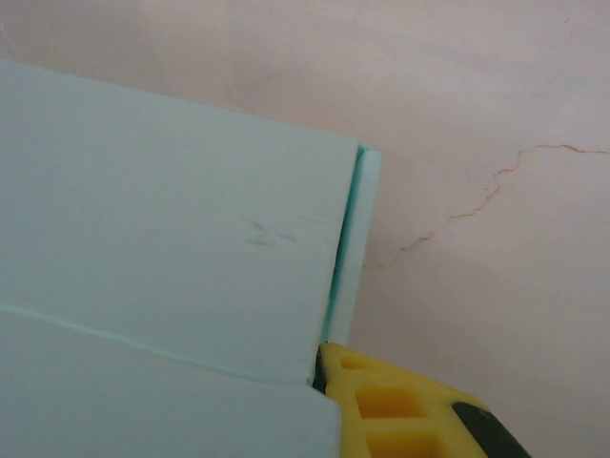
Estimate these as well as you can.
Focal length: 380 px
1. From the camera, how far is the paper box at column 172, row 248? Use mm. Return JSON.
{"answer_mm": 106}
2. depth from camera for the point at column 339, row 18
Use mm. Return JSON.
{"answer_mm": 225}
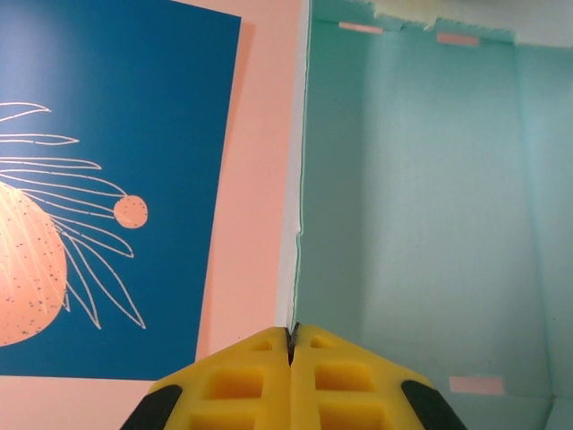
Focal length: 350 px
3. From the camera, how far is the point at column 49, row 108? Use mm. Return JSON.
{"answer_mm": 362}
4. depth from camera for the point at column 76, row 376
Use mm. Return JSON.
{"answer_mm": 386}
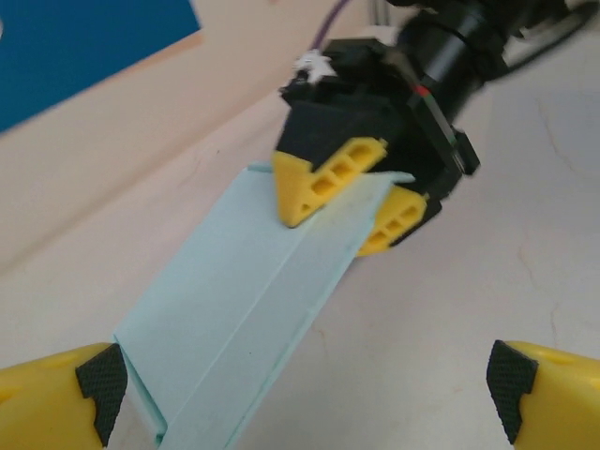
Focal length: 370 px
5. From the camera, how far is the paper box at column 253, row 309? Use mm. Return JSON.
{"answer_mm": 173}
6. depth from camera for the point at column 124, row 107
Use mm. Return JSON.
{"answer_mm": 464}
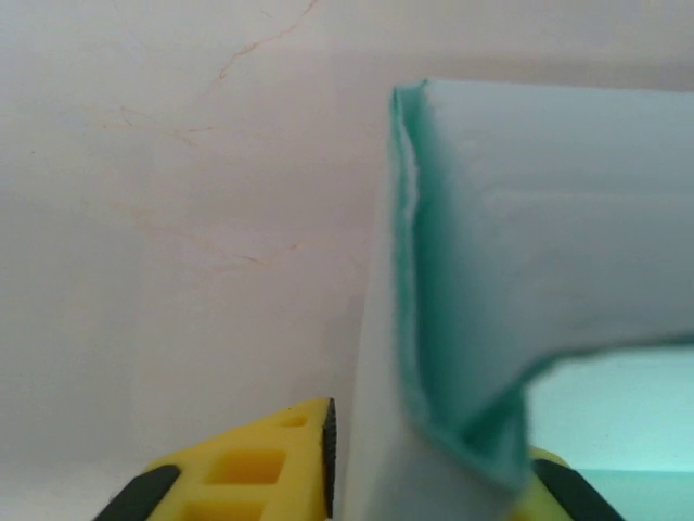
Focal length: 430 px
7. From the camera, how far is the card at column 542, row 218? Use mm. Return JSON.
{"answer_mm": 129}
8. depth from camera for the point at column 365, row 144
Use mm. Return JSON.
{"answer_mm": 139}
